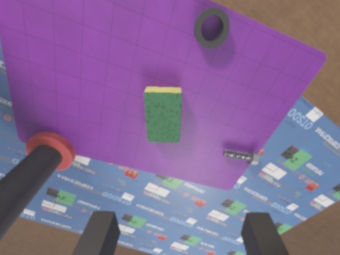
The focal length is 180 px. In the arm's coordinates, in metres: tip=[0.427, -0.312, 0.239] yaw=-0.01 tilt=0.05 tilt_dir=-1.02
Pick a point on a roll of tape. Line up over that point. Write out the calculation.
Roll of tape: at (222, 31)
Where the gripper would land: (176, 99)
Error right in the picture ≈ 0.068 m
Error up in the picture ≈ 0.094 m
Picture right, in the arm's axes = (cos(yaw), sin(yaw)) = (cos(-0.01), sin(-0.01)) = (1.000, -0.010)
Picture up, in the arm's axes = (-sin(yaw), cos(yaw)) = (0.010, 1.000)
Move = error right · picture right + error up · picture up = 0.068 · (1.000, -0.010) + 0.094 · (0.010, 1.000) = (0.069, 0.093) m
Goal = tip + move = (0.427, -0.312) + (0.069, 0.093) = (0.496, -0.219) m
Distance to move = √(0.069² + 0.093²) = 0.116 m
Already lined up (within 0.02 m)? 0.116 ≥ 0.02, so no
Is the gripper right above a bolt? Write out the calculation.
Bolt: at (248, 156)
Where the gripper would land: (176, 99)
Error right in the picture ≈ 0.152 m
Error up in the picture ≈ -0.133 m
Picture right, in the arm's axes = (cos(yaw), sin(yaw)) = (cos(-0.01), sin(-0.01)) = (1.000, -0.010)
Picture up, in the arm's axes = (-sin(yaw), cos(yaw)) = (0.010, 1.000)
Move = error right · picture right + error up · picture up = 0.152 · (1.000, -0.010) + (-0.133) · (0.010, 1.000) = (0.151, -0.135) m
Goal = tip + move = (0.427, -0.312) + (0.151, -0.135) = (0.578, -0.447) m
Distance to move = √(0.151² + (-0.135)²) = 0.203 m
Lined up (within 0.02 m)? 0.203 ≥ 0.02, so no
